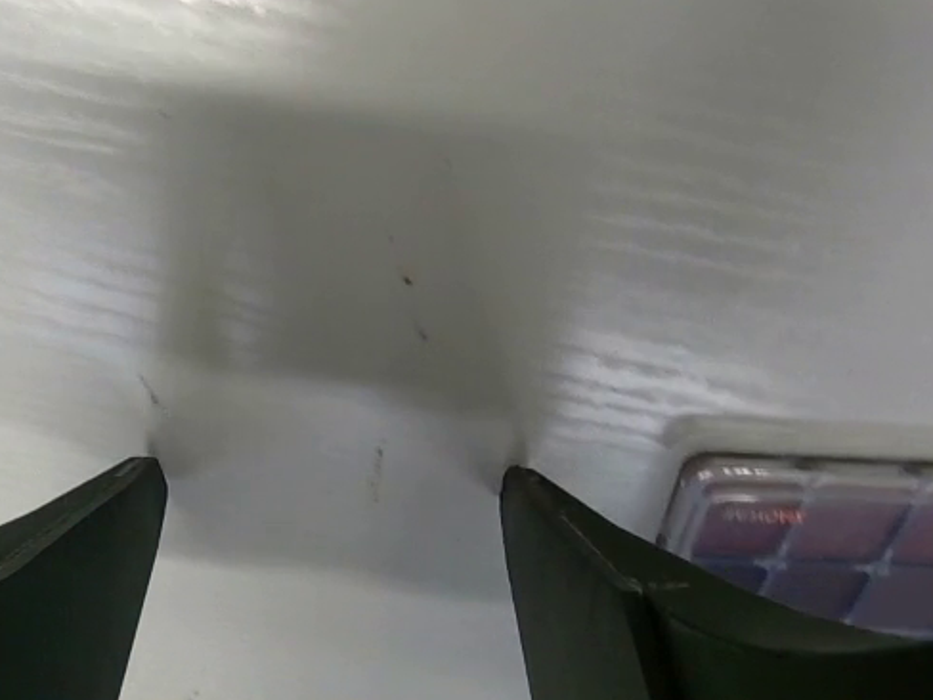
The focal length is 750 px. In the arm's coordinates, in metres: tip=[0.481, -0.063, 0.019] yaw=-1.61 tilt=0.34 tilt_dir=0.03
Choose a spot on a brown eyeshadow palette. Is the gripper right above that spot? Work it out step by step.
Brown eyeshadow palette: at (857, 542)
Going straight down, the gripper lands at: (327, 474)
Error right in the image ≈ 0.105 m
Error up in the image ≈ -0.010 m
Image right, in the arm's axes = (cos(yaw), sin(yaw)) = (cos(-1.61), sin(-1.61)) = (-0.039, -0.999)
Image up, in the arm's axes = (-sin(yaw), cos(yaw)) = (0.999, -0.039)
Move = error right × image right + error up × image up = 0.105 × (-0.039, -0.999) + (-0.010) × (0.999, -0.039) = (-0.014, -0.105) m
Goal = tip + move = (0.481, -0.063) + (-0.014, -0.105) = (0.467, -0.168) m
Length of the move = √((-0.014)² + (-0.105)²) = 0.106 m
Lined up (within 0.02 m)? 0.106 ≥ 0.02, so no
